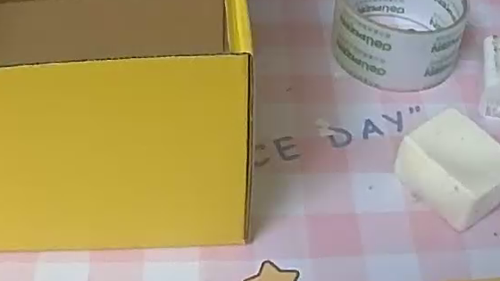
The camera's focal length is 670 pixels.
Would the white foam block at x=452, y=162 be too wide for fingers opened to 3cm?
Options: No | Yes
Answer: Yes
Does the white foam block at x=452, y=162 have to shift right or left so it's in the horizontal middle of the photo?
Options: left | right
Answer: left
